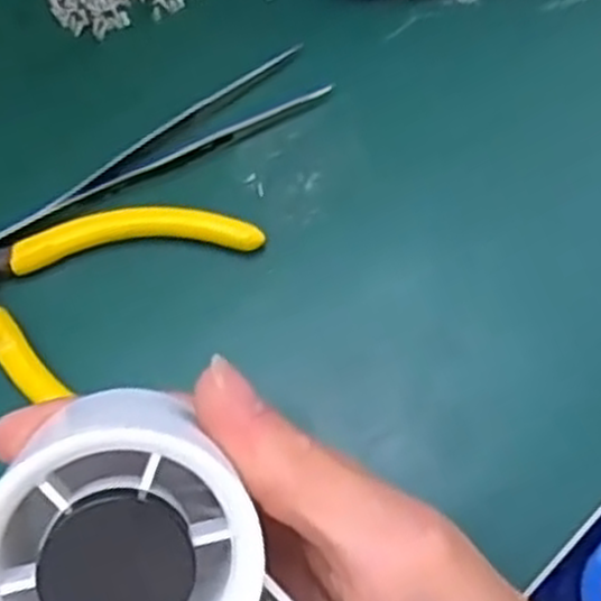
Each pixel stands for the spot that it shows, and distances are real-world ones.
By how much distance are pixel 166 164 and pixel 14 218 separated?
0.054 metres

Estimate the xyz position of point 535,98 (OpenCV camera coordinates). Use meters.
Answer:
(0.089, -0.076, 0.325)

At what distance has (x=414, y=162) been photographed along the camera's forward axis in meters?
0.314

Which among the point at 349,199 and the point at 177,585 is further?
the point at 349,199

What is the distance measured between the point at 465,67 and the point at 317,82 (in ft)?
0.183

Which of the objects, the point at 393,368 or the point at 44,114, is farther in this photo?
the point at 44,114

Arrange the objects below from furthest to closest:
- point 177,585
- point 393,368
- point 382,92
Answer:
point 382,92 > point 393,368 > point 177,585

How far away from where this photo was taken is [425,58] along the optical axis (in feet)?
1.062

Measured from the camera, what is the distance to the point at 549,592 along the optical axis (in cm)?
62.3

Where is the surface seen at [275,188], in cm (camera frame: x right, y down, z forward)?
(-0.9, -3.9, 31.1)

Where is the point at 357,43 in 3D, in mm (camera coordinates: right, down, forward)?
(21, -96, 326)

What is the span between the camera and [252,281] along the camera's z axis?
30.2 centimetres

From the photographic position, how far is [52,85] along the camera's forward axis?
32.6cm

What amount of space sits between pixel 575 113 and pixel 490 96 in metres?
0.034

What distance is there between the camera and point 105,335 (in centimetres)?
29.6

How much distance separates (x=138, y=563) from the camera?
18.0 centimetres

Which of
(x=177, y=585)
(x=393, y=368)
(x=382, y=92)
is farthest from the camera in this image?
(x=382, y=92)

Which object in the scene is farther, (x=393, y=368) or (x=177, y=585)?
(x=393, y=368)

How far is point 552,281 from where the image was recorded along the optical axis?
0.989ft

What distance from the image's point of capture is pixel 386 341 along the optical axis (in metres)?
0.292

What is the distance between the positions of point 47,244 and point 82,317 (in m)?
0.026

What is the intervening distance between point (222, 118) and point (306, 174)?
0.037m

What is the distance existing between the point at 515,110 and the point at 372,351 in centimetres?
10.9
